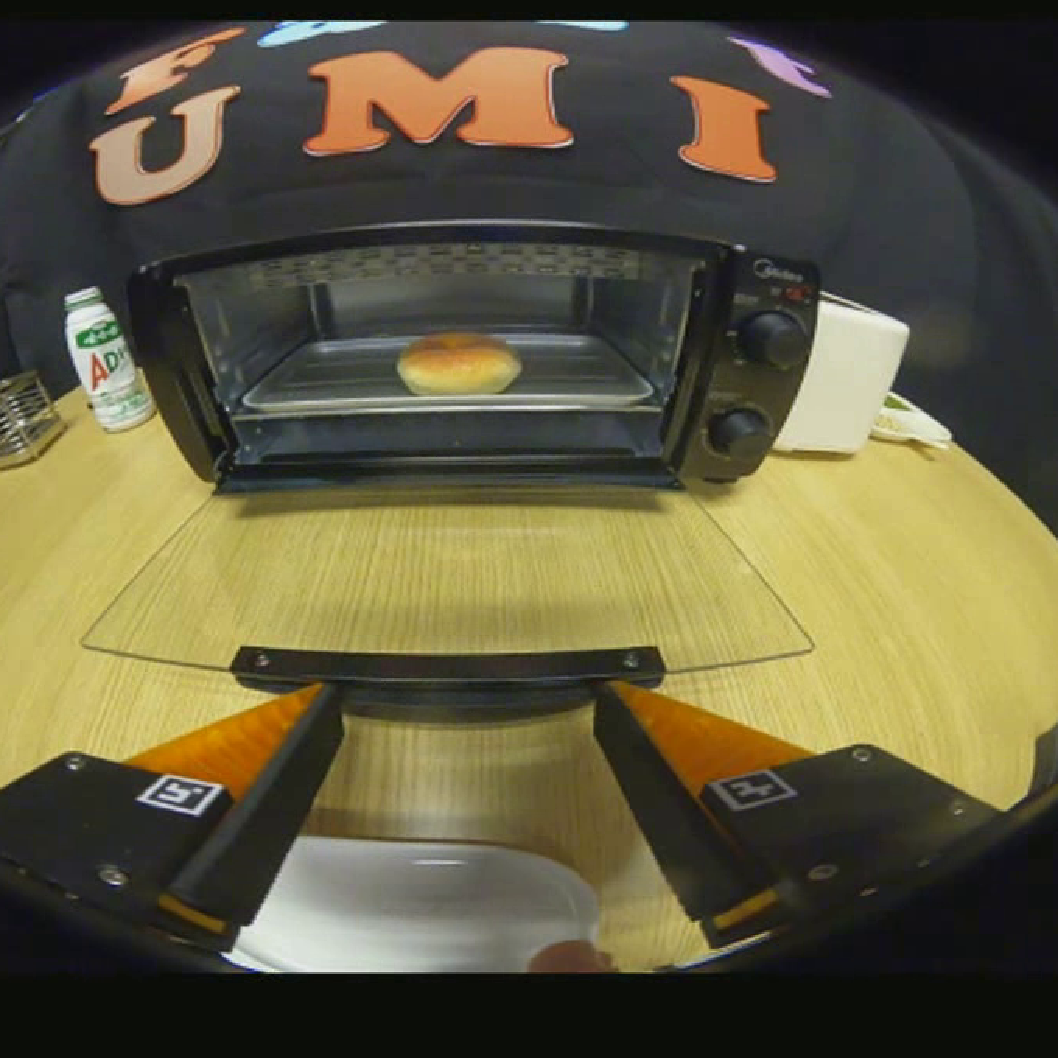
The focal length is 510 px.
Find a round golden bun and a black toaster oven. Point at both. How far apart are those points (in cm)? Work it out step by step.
Round golden bun: at (451, 363), depth ≈ 28.2 cm
Black toaster oven: at (652, 324), depth ≈ 26.8 cm
Offset across the image ≈ 12.3 cm
Depth offset = 28.2 − 26.8 = 1.4 cm
Total distance = √(offset across the image² + depth offset²) = √(12.3² + 1.4²) = 12.4 cm
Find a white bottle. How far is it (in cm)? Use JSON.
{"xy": [100, 352], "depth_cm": 36.6}
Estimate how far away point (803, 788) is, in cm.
6.8
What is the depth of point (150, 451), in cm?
40.9
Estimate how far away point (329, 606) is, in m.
0.26
